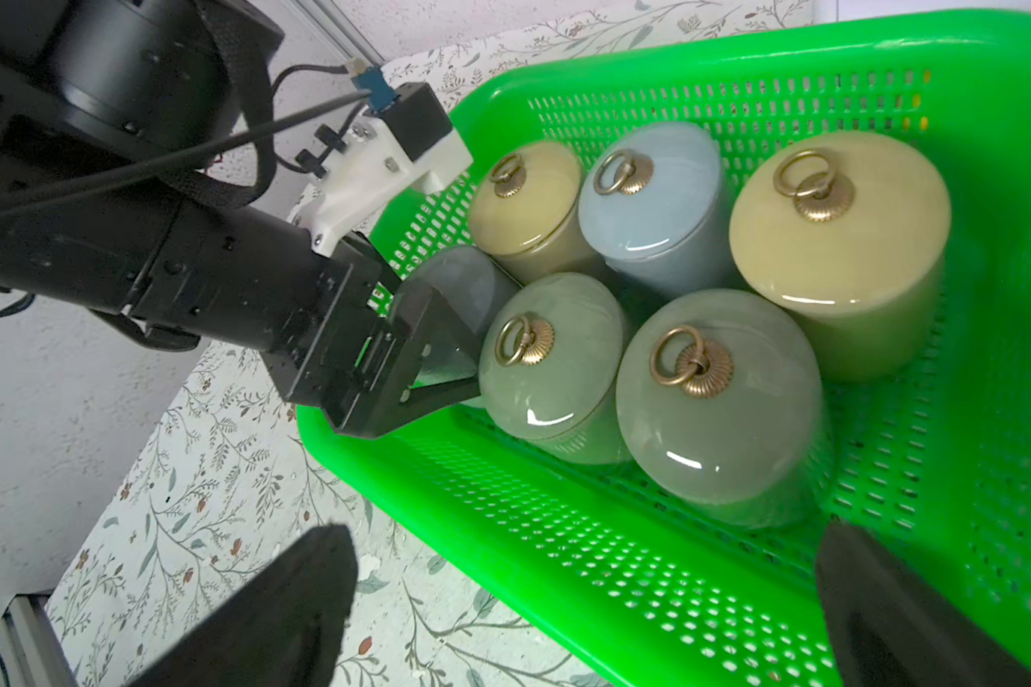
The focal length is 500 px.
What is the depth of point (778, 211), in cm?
20.9
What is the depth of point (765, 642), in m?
0.186
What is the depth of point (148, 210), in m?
0.178
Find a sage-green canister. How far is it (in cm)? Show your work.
Location: (549, 359)
Endpoints: (552, 274), (554, 454)
Size in pixels = √((554 − 552)² + (454 − 274)²) = 180 px
Actual size ≈ 8.2 cm
Depth = focal length × actual size ÷ size in pixels = 500 × 8.2 ÷ 180 = 22.8 cm
